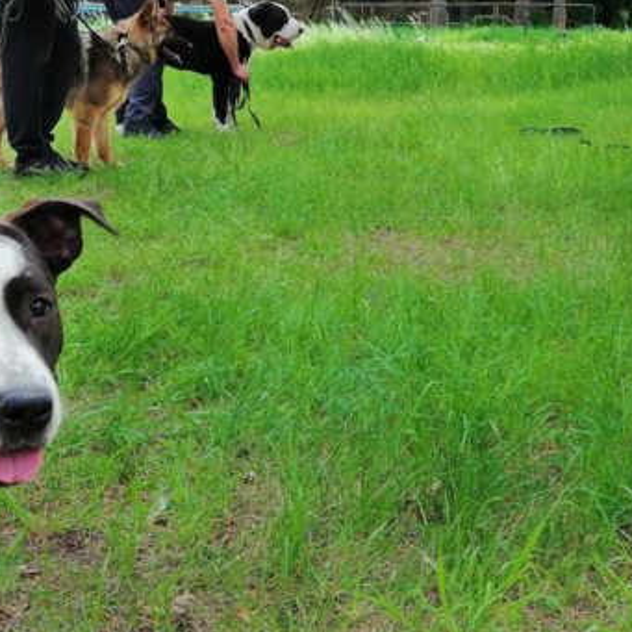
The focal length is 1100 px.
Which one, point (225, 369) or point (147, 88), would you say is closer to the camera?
point (225, 369)

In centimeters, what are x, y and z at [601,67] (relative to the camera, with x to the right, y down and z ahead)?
(283, -246, 1068)

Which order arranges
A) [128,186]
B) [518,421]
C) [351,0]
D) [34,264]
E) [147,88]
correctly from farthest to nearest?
[351,0] > [147,88] > [128,186] > [518,421] > [34,264]

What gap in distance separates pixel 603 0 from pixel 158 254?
125ft

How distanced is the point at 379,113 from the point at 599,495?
691 cm

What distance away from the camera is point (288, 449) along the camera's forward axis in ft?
9.69

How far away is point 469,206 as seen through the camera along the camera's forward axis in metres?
5.62

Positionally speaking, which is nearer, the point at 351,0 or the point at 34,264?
the point at 34,264

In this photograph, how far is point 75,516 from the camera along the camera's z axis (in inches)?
109

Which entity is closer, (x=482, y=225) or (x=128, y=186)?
(x=482, y=225)

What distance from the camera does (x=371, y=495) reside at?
2.71 meters

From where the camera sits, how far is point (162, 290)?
4281mm

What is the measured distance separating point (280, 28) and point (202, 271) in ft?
20.1

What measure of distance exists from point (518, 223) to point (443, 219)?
14.8 inches

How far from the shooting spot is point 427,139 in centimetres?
758

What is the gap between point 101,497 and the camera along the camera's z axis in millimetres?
2866

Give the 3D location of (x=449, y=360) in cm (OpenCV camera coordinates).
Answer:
(41, 14, 336)

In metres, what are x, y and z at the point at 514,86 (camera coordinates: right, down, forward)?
(1.94, -2.25, 10.60)

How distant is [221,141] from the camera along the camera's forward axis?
26.5 feet

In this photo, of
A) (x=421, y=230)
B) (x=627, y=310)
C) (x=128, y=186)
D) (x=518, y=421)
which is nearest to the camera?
(x=518, y=421)

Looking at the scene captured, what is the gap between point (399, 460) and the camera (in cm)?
285

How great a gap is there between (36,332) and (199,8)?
8.79 m

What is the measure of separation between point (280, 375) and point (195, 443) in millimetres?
395
